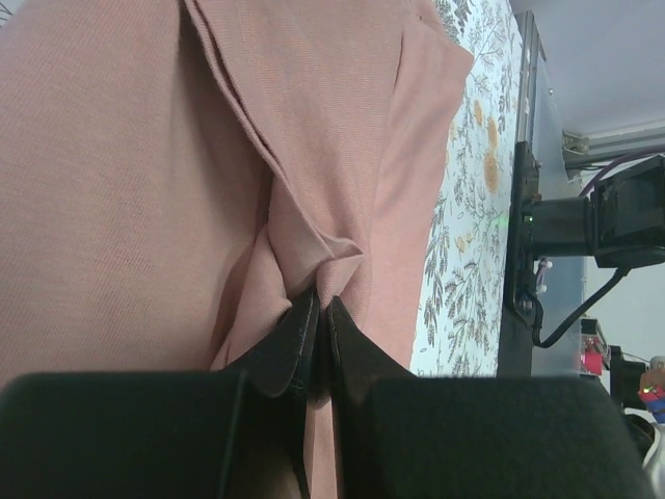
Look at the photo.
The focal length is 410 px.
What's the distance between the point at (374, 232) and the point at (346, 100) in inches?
2.6
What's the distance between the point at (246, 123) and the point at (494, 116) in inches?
13.8
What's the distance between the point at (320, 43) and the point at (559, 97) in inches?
24.7
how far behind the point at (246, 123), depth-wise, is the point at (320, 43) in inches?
1.9
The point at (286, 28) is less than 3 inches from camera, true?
No.
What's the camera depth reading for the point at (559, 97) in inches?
25.1
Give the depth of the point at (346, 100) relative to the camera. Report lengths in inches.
6.6
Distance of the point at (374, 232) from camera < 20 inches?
Yes.
